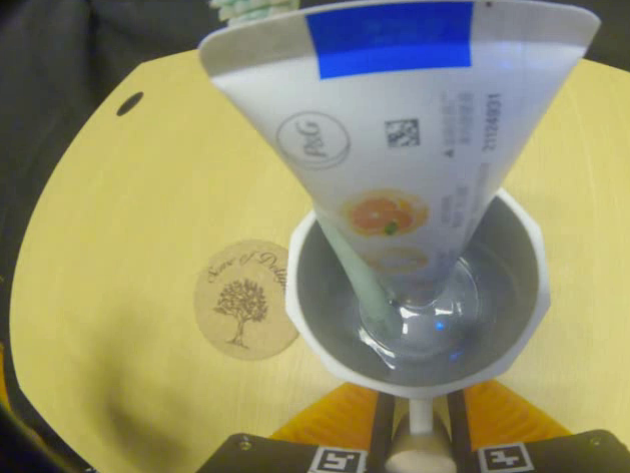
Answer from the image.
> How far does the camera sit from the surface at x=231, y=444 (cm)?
About 7.7 centimetres
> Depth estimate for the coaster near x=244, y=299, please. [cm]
About 21.5 centimetres
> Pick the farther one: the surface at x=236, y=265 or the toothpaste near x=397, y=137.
The surface at x=236, y=265
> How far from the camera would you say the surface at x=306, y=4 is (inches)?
About 14.6 inches
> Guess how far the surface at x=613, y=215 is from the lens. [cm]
About 15.3 centimetres
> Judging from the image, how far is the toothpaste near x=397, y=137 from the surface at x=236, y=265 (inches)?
About 8.0 inches
